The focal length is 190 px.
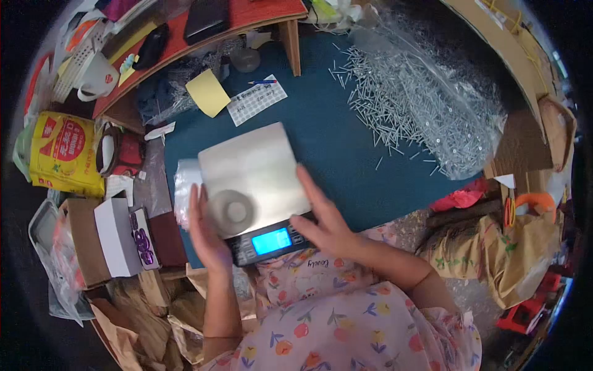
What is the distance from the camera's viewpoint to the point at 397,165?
350mm

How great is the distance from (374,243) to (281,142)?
0.223 m

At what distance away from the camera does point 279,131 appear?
0.308 m

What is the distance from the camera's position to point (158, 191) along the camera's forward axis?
37.8 centimetres

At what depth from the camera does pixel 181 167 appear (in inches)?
14.91

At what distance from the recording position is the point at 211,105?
1.173 ft

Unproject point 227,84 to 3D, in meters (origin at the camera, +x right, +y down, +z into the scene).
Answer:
(-0.167, -0.240, 0.388)

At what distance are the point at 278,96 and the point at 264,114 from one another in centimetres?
4.8

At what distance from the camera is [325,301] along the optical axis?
23.9 centimetres

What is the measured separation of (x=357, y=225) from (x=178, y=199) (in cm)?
39.0

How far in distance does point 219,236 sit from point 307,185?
0.169 m

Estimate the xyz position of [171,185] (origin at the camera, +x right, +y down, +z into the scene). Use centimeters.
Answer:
(-29.4, 0.3, 37.8)

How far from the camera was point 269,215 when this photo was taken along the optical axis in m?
0.300

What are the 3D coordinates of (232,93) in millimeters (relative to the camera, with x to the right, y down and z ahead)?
(-149, -208, 384)

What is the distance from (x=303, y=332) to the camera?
0.611 ft

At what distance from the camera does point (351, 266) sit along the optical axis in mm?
334

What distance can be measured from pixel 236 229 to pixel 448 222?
904 mm

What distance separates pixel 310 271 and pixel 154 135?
497mm
